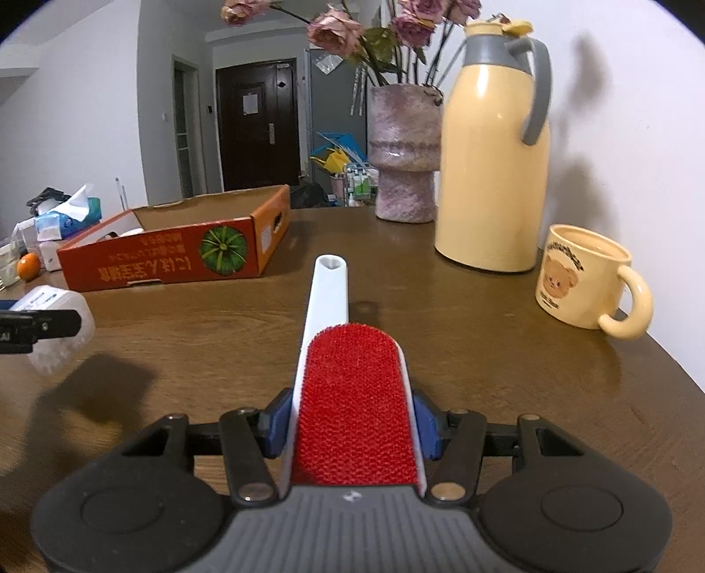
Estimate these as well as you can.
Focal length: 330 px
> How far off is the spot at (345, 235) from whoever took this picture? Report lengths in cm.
48.0
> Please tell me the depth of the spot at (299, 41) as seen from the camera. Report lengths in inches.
128.1
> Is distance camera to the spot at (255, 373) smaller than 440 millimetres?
yes
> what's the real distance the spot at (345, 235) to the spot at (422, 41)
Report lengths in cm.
32.1
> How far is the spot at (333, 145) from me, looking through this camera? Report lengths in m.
2.495
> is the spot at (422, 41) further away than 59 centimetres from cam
no
